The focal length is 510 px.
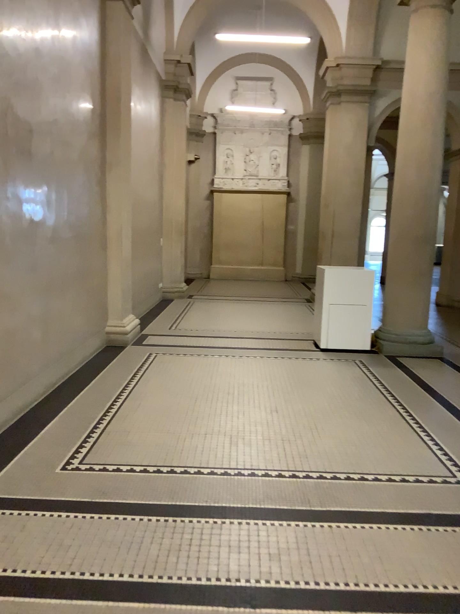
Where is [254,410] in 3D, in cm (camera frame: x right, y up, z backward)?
(18, -83, -400)

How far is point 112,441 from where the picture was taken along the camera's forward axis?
11.0 ft

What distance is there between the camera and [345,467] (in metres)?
3.06

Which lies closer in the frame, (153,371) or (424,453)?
(424,453)

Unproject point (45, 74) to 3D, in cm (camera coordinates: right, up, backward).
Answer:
(-146, 181, -397)

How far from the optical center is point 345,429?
3.66 metres

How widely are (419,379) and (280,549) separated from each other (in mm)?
3148

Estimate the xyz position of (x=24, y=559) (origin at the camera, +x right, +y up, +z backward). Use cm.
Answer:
(-88, -108, -215)

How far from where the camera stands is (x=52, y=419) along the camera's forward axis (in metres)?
3.70

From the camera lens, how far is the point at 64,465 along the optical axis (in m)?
3.00

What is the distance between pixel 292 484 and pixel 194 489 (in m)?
0.55

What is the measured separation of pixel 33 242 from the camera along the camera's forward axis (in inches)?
153

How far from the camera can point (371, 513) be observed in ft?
8.45

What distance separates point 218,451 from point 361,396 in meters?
1.72

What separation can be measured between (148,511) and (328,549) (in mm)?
890

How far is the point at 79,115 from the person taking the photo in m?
4.73

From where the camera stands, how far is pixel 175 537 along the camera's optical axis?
7.62 feet

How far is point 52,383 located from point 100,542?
2.41 meters

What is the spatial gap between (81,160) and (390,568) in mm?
4291
